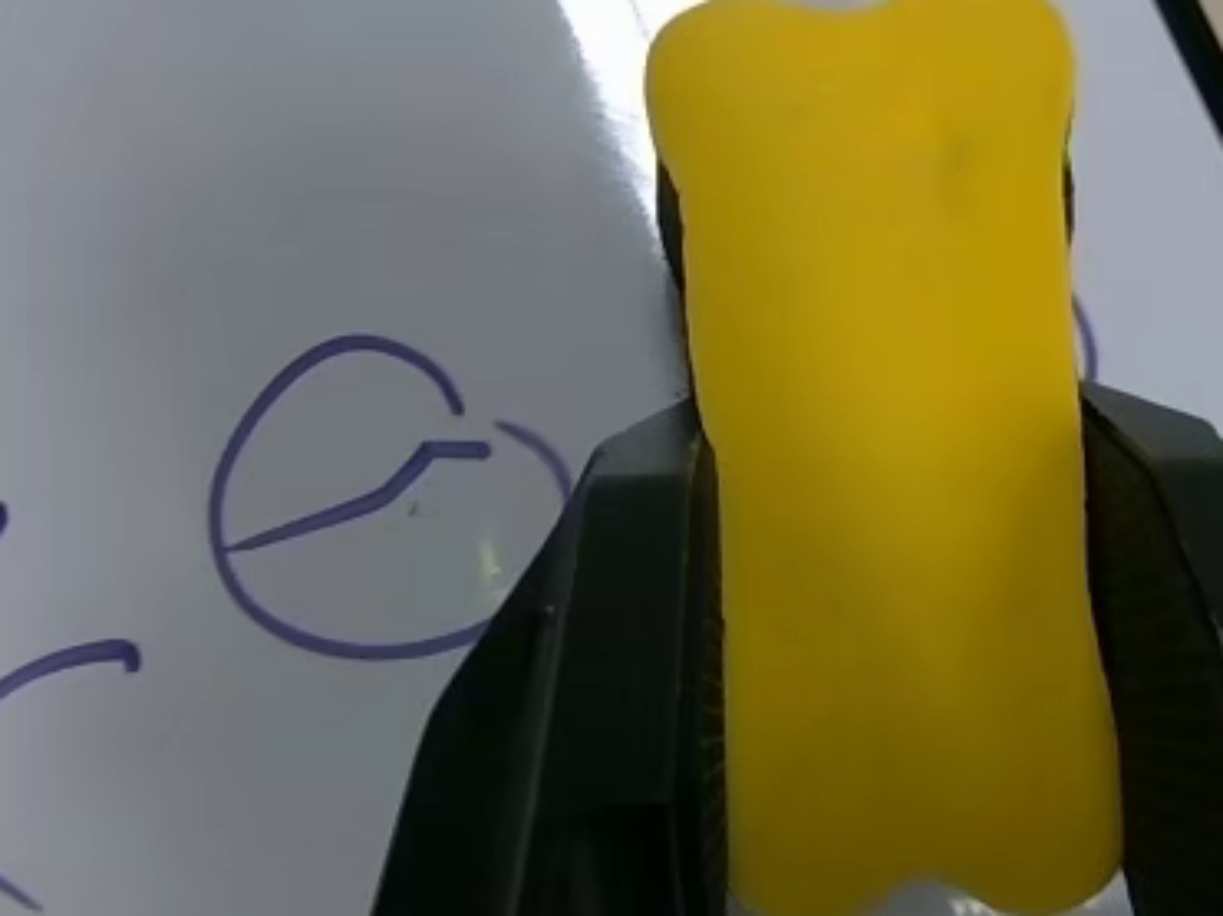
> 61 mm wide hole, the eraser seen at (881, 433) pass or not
Yes
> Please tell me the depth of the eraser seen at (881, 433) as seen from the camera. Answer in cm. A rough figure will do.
Roughly 9 cm.
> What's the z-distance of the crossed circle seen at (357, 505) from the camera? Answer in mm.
The crossed circle seen at (357, 505) sits about 125 mm away.
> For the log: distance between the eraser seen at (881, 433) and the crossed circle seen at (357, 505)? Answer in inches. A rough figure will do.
Somewhere around 2 in.
